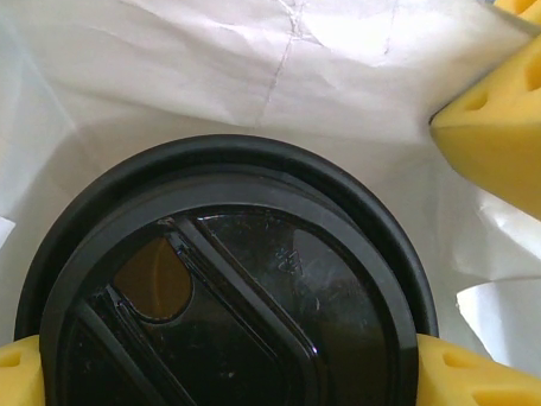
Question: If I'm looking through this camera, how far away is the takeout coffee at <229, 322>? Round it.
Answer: 0.08m

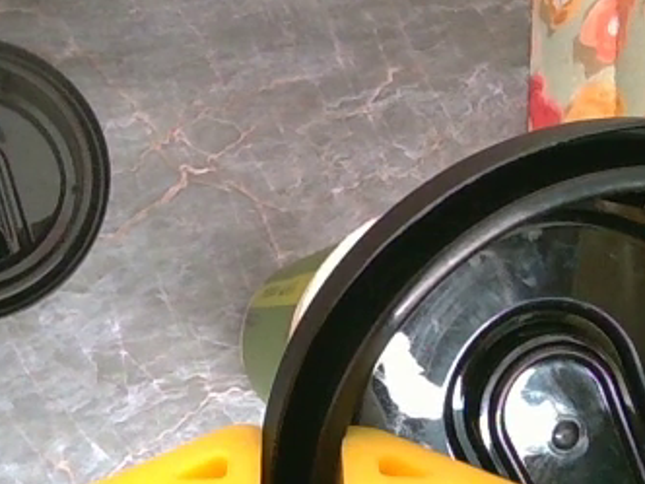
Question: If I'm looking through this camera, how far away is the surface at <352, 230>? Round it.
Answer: 0.33m

